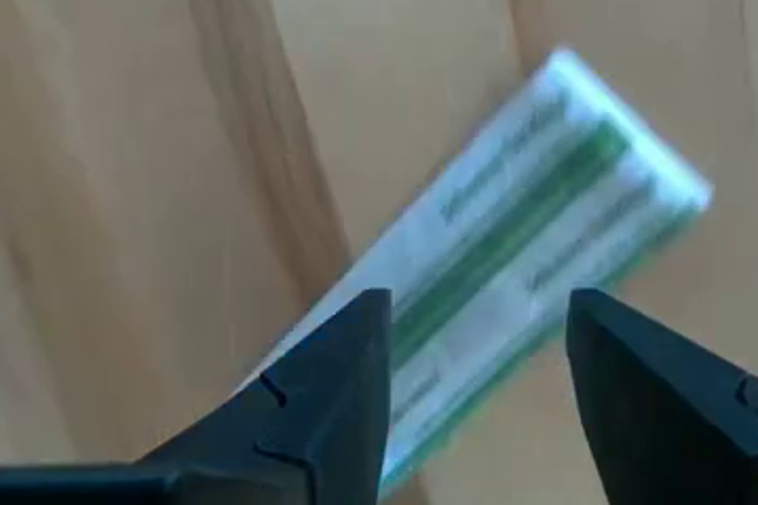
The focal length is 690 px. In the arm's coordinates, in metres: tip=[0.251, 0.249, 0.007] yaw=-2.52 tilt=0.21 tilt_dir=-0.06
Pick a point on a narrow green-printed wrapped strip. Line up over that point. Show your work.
Narrow green-printed wrapped strip: pixel (528, 239)
Spot straight below the gripper: (498, 285)
Gap right in the image ≈ 0.005 m
Gap up in the image ≈ 0.009 m
Image right, in the arm's axes = (cos(yaw), sin(yaw)) = (cos(-2.52), sin(-2.52)) = (-0.813, -0.582)
Image up, in the arm's axes = (-sin(yaw), cos(yaw)) = (0.582, -0.813)
Move = gap right × image right + gap up × image up = 0.005 × (-0.813, -0.582) + 0.009 × (0.582, -0.813) = (0.001, -0.010) m
Target = tip + move = (0.251, 0.249) + (0.001, -0.010) = (0.252, 0.239) m
Length of the move = √(0.001² + (-0.010)²) = 0.010 m
Lined up before the move (within 0.02 m)? 0.010 < 0.02, so yes
